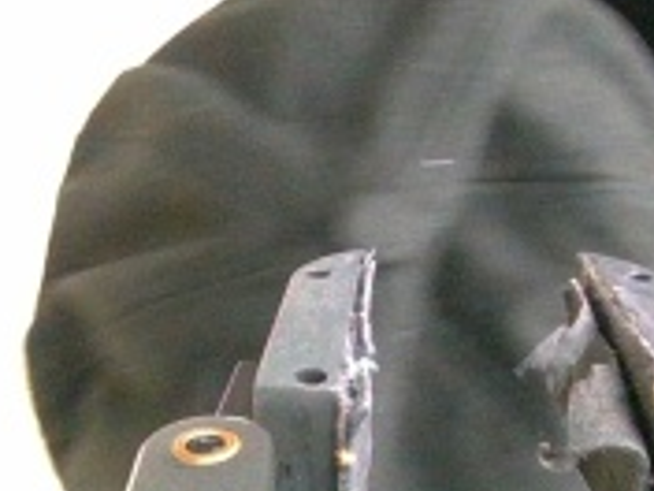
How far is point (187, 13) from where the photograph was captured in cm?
48.8

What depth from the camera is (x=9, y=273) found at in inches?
14.77

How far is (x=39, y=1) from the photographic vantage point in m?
0.42

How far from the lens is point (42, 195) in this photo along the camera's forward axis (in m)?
0.40

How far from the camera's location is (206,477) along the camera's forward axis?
6.9cm

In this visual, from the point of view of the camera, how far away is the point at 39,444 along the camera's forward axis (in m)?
0.36

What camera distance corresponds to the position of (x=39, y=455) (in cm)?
36.0
